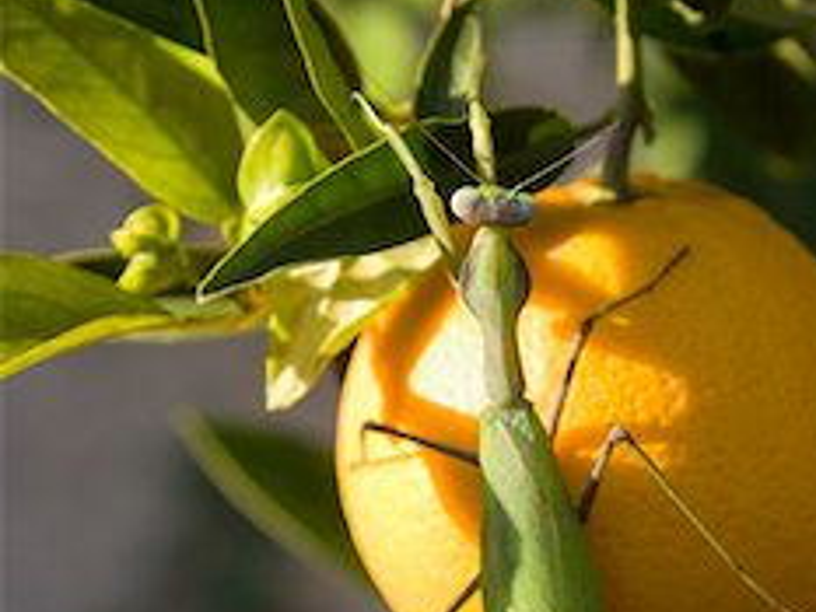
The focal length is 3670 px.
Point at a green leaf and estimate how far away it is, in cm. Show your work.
Location: (383, 197)
Opposite edges: (204, 281), (562, 120)
Size in the image = sqrt((562 - 204)**2 + (281 - 120)**2) = 393 px
True size ~ 5.0 cm
Distance = focal length * true size / size in the image = 3670 * 5.0 / 393 = 46.7 cm
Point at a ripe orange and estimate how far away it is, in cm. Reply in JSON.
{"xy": [681, 389], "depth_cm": 48.1}
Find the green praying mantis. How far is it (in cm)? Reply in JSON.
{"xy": [527, 498], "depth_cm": 46.6}
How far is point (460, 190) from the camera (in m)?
0.47
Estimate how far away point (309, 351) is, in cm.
50.2
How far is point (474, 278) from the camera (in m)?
0.47
